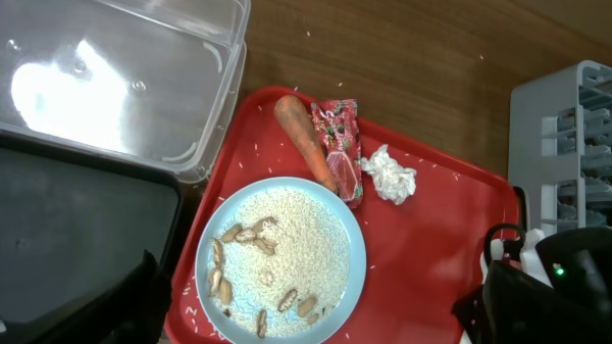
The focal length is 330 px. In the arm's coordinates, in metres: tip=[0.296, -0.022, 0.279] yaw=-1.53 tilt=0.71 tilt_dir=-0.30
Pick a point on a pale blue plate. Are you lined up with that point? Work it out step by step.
Pale blue plate: pixel (327, 325)
Spot straight below the gripper: (253, 243)
Offset right in the image ≈ 0.085 m
Offset up in the image ≈ -0.089 m
Image right, in the arm's axes = (cos(yaw), sin(yaw)) = (cos(-1.53), sin(-1.53)) = (0.041, -0.999)
Image up, in the arm's axes = (-sin(yaw), cos(yaw)) = (0.999, 0.041)
Move = offset right × image right + offset up × image up = 0.085 × (0.041, -0.999) + (-0.089) × (0.999, 0.041) = (-0.085, -0.089) m
Goal = tip + move = (0.296, -0.022) + (-0.085, -0.089) = (0.211, -0.111) m
Distance to move = √((-0.085)² + (-0.089)²) = 0.123 m
Lined up (within 0.02 m)? 0.123 ≥ 0.02, so no
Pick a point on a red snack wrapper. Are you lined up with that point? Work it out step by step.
Red snack wrapper: pixel (334, 112)
Spot straight below the gripper: (253, 243)
Offset right in the image ≈ 0.086 m
Offset up in the image ≈ 0.154 m
Image right, in the arm's axes = (cos(yaw), sin(yaw)) = (cos(-1.53), sin(-1.53)) = (0.041, -0.999)
Image up, in the arm's axes = (-sin(yaw), cos(yaw)) = (0.999, 0.041)
Move = offset right × image right + offset up × image up = 0.086 × (0.041, -0.999) + 0.154 × (0.999, 0.041) = (0.157, -0.080) m
Goal = tip + move = (0.296, -0.022) + (0.157, -0.080) = (0.453, -0.102) m
Distance to move = √(0.157² + (-0.080)²) = 0.176 m
Lined up (within 0.02 m)? 0.176 ≥ 0.02, so no
